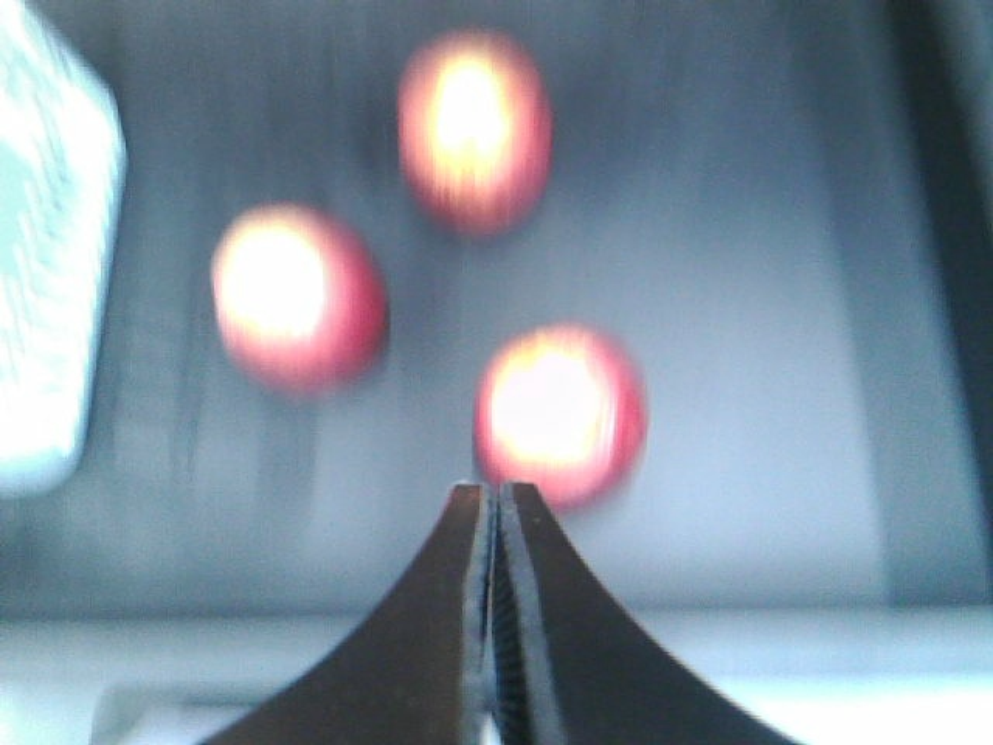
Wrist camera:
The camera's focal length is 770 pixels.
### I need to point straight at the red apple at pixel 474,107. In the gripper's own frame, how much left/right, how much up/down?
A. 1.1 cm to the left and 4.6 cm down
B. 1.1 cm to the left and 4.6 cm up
B

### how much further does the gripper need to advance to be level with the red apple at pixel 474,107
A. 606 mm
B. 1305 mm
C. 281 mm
C

